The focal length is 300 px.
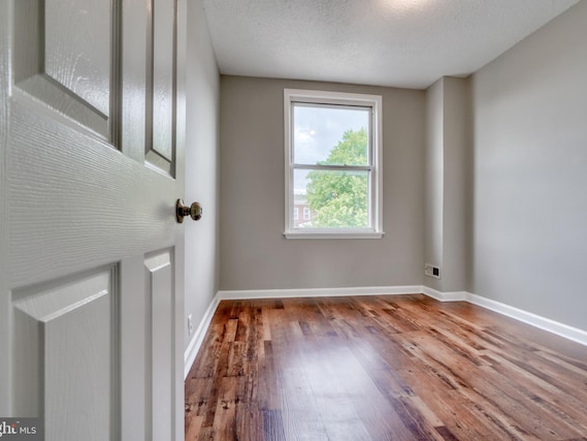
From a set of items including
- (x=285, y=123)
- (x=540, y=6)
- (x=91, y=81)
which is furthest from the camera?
(x=285, y=123)

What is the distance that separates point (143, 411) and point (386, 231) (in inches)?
128

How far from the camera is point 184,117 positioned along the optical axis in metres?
0.96

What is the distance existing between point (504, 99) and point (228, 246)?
3098 mm

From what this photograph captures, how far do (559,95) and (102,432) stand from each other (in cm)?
319

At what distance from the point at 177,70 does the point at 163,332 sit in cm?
72

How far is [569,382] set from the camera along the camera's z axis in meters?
1.55

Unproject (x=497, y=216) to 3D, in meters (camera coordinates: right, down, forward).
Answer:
(1.97, -0.04, 2.81)

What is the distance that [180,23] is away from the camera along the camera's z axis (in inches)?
34.9

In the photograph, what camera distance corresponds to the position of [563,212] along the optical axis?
85.7 inches

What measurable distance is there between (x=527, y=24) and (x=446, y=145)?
3.82 feet

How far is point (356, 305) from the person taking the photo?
3052mm

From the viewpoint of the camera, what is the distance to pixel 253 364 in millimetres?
1767

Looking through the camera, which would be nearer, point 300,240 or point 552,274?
point 552,274

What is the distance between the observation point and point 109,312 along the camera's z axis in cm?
48

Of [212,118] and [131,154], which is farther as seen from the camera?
[212,118]

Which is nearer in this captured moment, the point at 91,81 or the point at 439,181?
the point at 91,81

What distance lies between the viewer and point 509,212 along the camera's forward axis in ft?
8.78

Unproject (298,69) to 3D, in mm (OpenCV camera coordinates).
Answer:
(57, -1581, 3103)

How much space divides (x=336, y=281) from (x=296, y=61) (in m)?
2.39

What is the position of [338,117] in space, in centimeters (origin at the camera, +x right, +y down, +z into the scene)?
(54, -122, 349)

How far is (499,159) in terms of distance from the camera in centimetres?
279

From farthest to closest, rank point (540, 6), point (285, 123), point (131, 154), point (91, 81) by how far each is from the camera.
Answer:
point (285, 123) > point (540, 6) > point (131, 154) > point (91, 81)
